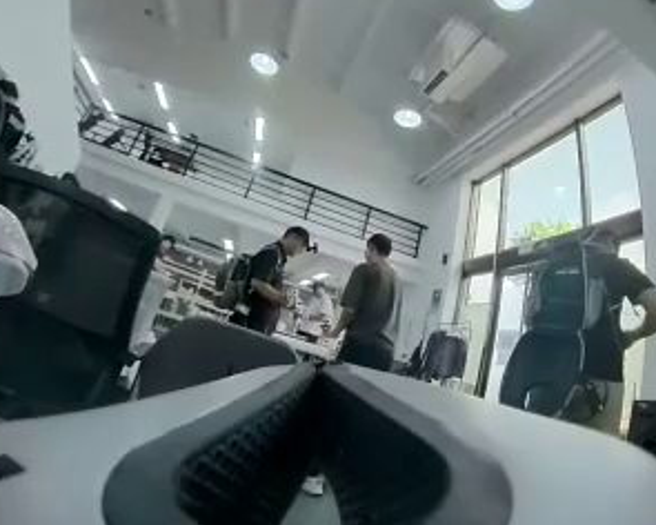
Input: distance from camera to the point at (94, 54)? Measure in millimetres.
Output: 5529 mm.
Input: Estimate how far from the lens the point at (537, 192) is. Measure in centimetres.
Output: 477.0 cm.
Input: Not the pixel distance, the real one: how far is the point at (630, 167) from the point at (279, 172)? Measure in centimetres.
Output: 584.8 cm.
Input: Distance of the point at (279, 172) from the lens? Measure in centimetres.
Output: 655.2 cm.
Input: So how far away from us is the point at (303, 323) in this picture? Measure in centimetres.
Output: 530.5 cm.
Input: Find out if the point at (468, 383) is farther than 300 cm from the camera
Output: Yes.
